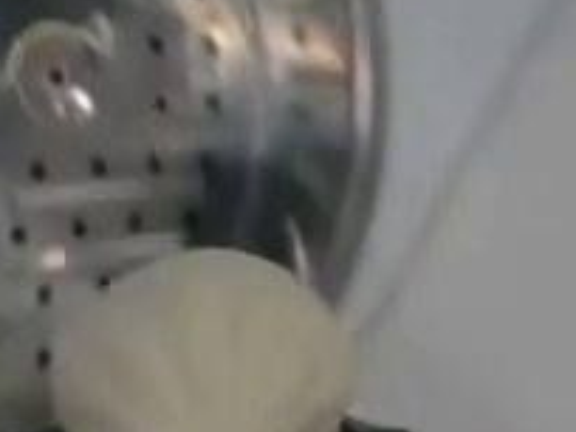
closer to camera (the spot at (x=520, y=376) vs the spot at (x=568, y=91))	spot at (x=520, y=376)
camera depth of the spot at (x=300, y=148) (cm)	35.8
depth of the spot at (x=43, y=55) (cm)	33.2
camera range to the spot at (x=105, y=173) (cm)	34.6
camera range to the spot at (x=55, y=328) (cm)	33.6
the spot at (x=88, y=38) depth from viewpoint (cm)	34.2
